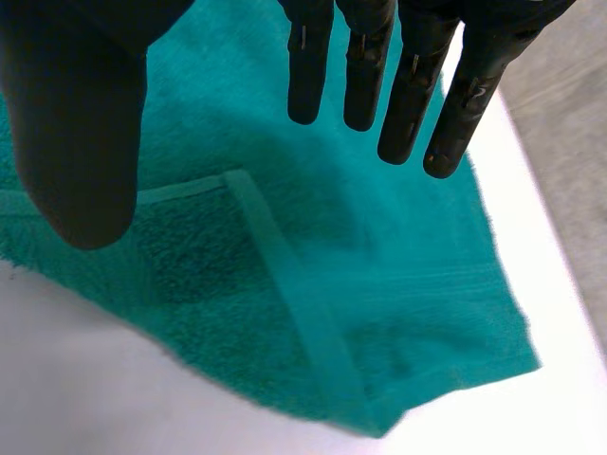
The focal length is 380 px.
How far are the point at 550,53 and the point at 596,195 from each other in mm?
230

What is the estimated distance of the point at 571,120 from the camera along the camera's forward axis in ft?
1.794

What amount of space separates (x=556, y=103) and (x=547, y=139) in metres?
0.054

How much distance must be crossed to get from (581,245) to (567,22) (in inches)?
13.09

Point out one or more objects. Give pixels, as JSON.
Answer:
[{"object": "towel", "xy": [360, 257]}]

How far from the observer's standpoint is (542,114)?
0.575 meters

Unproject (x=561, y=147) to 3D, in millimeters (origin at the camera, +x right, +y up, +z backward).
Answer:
(391, 116, -555)

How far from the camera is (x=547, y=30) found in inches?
22.57

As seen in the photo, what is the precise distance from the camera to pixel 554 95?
22.18 inches

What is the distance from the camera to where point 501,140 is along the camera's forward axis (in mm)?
541

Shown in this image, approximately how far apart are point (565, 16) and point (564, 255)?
35.8cm

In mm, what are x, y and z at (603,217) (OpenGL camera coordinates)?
(423, 10, -515)

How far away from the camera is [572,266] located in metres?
0.539

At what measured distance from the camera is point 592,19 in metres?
0.531

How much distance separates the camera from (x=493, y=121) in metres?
0.550
